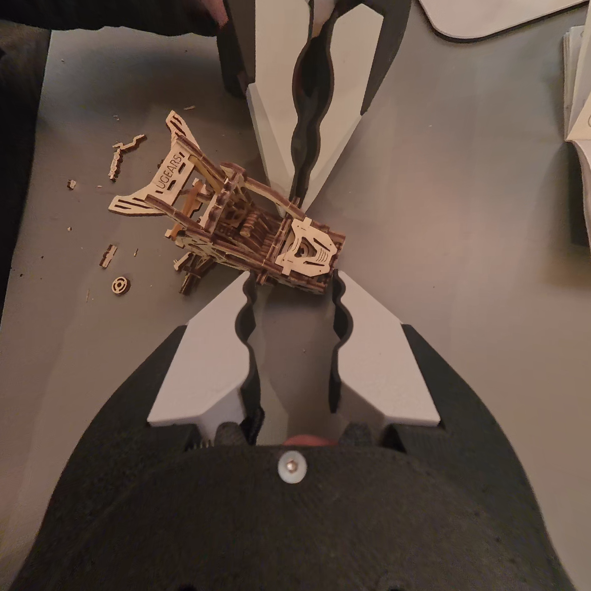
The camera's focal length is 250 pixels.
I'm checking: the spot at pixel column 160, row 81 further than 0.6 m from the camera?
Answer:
no
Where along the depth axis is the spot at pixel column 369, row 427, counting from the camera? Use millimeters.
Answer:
It's 66 mm away.
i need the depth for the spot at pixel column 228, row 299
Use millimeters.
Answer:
Maybe 106 mm.
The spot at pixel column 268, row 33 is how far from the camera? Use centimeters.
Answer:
The camera is 11 cm from the spot at pixel column 268, row 33.
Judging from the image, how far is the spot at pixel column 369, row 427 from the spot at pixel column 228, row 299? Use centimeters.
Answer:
My estimate is 7 cm.
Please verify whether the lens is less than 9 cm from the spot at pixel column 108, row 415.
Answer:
yes
